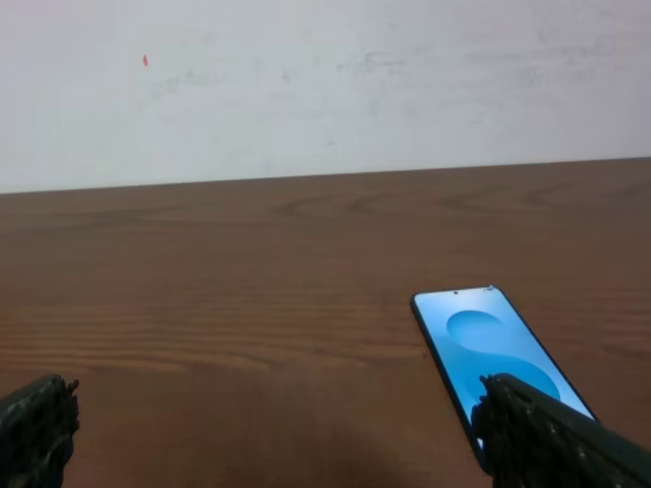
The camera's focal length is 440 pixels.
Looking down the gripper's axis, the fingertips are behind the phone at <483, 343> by 177 mm.
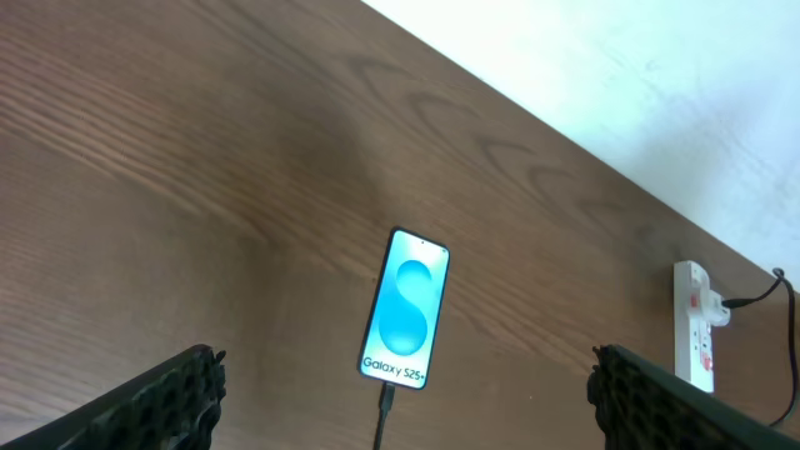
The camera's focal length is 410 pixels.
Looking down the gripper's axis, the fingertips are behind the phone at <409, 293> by 285 mm.
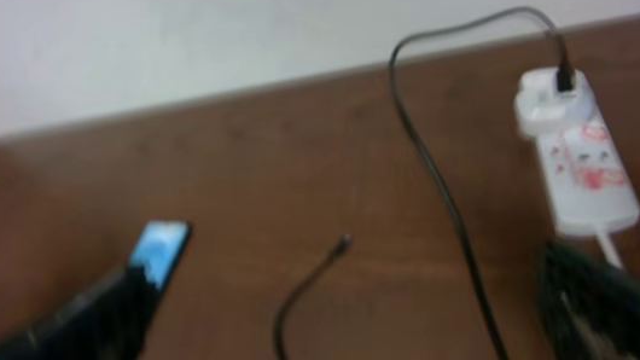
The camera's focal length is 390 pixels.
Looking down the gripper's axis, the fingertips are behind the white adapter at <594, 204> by 215 mm.
